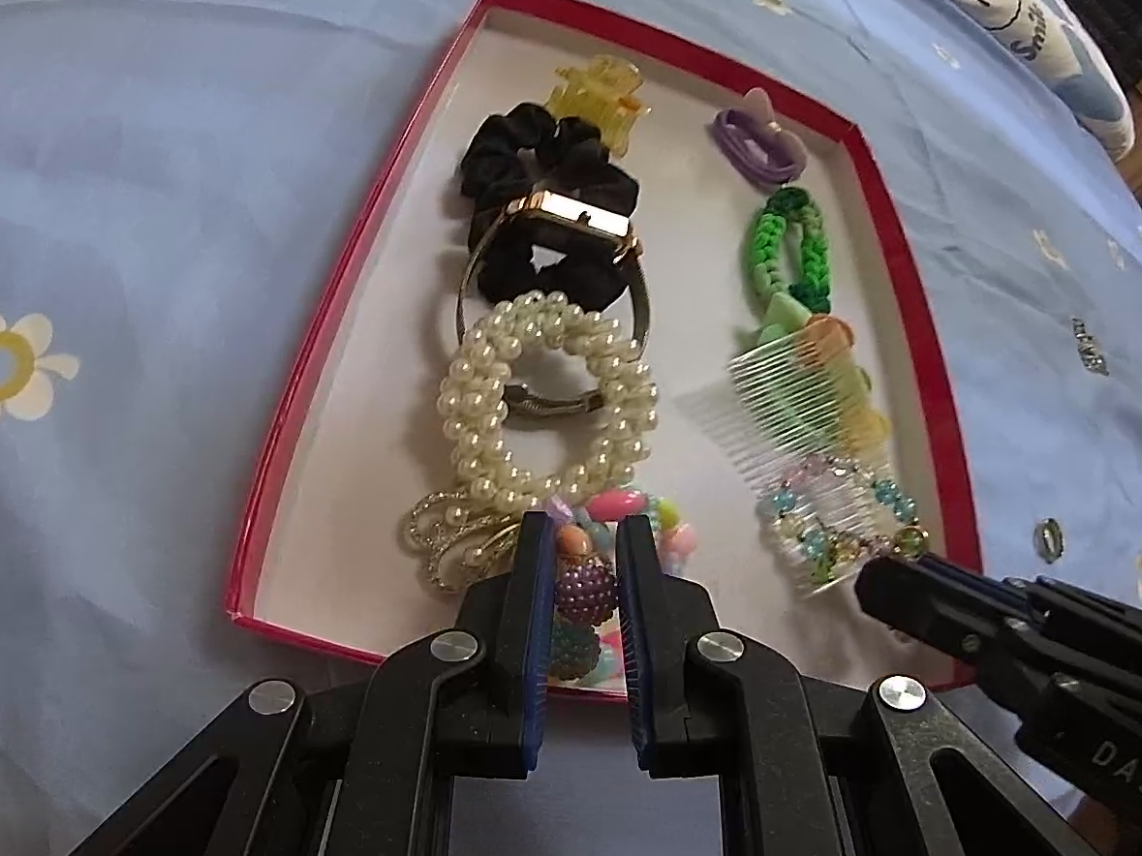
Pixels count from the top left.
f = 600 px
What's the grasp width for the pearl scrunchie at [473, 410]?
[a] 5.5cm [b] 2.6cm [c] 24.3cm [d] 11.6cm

a

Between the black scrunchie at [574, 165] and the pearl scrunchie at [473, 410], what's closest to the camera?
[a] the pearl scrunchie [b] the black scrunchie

a

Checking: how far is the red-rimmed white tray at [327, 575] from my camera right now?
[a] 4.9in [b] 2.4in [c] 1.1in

a

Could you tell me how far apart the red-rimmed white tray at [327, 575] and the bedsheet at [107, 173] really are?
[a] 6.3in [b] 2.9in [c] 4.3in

a

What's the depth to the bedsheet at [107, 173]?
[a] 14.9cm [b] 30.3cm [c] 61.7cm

a

